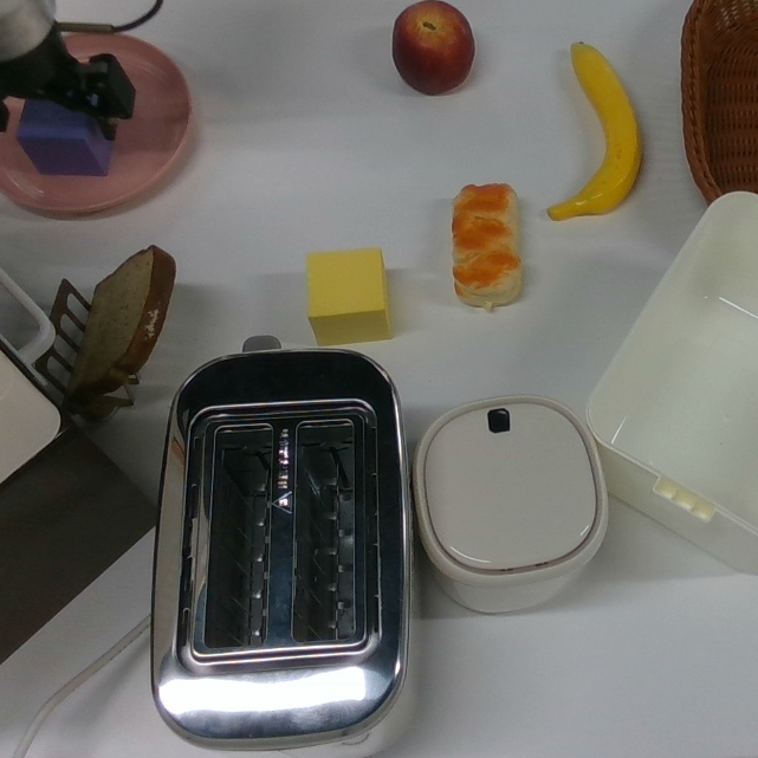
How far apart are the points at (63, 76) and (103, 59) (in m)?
0.034
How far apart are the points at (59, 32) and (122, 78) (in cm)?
6.7
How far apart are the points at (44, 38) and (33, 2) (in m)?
0.051
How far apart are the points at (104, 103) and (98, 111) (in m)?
0.011
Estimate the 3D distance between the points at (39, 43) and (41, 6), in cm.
4.0
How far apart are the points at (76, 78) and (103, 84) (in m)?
0.023
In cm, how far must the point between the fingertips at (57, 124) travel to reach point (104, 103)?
7.2
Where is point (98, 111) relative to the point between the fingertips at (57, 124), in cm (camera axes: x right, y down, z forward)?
5.5, -0.1, -4.8
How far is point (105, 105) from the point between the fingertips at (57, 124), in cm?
7.3
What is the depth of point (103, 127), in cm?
91.4
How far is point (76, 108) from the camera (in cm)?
87.2
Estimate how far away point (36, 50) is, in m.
0.783
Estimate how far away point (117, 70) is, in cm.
86.3
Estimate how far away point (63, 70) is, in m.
0.832
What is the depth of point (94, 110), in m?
0.886
